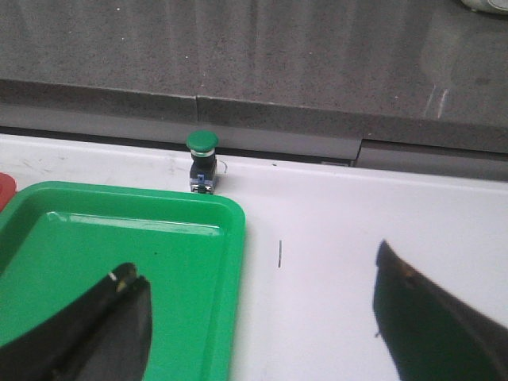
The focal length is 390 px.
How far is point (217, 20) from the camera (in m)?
0.699
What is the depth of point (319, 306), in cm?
39.4
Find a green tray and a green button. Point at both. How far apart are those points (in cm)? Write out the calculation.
Green tray: pixel (67, 233), depth: about 44.3 cm
Green button: pixel (203, 140), depth: about 46.8 cm
Difference in the image plane: about 18.4 cm
Depth difference = 46.8 - 44.3 = 2.5 cm
Total distance = sqrt(difference in the image plane^2 + depth difference^2) = sqrt(18.4^2 + 2.5^2) = 18.6 cm
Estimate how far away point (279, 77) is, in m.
0.554
